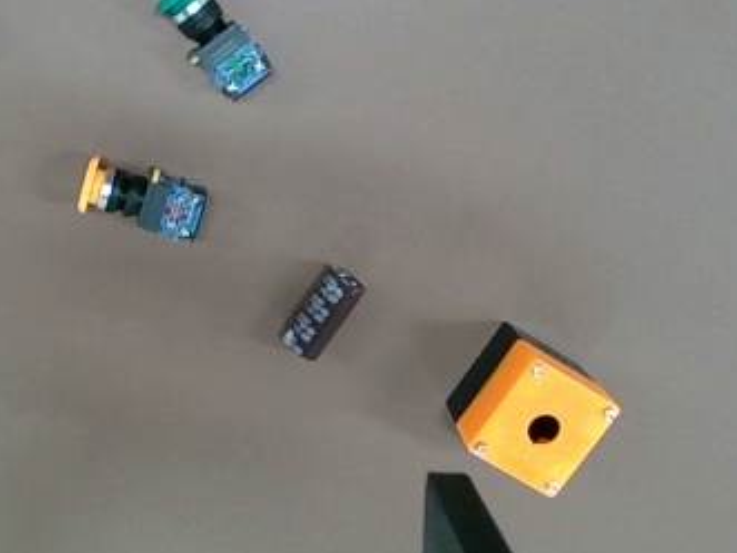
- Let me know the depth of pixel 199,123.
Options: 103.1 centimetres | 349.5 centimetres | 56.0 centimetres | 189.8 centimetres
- 56.0 centimetres
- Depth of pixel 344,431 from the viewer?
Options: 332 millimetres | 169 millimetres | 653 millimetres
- 653 millimetres
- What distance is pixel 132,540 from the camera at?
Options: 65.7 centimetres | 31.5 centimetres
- 65.7 centimetres
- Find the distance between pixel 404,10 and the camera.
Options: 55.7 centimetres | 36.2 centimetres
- 55.7 centimetres
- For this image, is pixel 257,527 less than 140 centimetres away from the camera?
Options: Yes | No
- Yes
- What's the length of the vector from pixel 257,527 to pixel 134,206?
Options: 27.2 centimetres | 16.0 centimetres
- 27.2 centimetres
